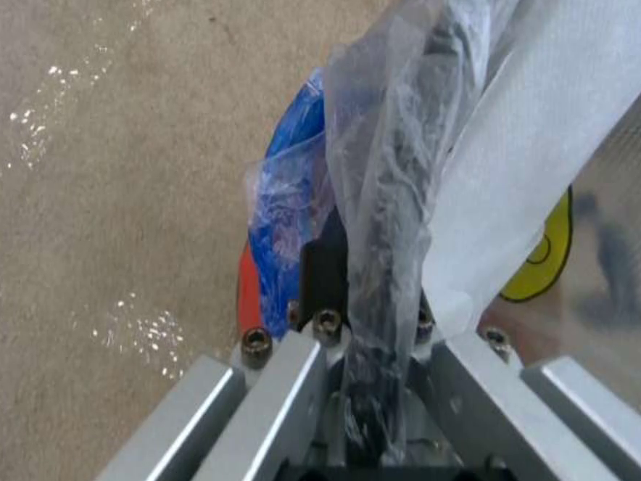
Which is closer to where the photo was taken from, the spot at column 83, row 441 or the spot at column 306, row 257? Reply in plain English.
Should be the spot at column 306, row 257.
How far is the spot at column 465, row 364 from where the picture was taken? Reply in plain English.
78 mm, roughly.
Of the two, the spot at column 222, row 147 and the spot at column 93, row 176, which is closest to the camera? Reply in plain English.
That's the spot at column 93, row 176.
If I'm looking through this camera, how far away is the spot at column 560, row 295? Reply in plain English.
Looks like 212 mm.
